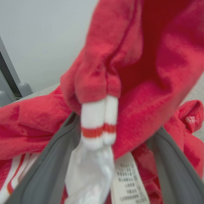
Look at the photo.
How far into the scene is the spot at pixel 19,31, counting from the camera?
45.6 centimetres
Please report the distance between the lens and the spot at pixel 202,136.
16.3 centimetres
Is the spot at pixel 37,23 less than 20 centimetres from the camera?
no
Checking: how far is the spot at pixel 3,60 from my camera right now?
47.5 centimetres
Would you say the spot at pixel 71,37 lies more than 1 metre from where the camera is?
no
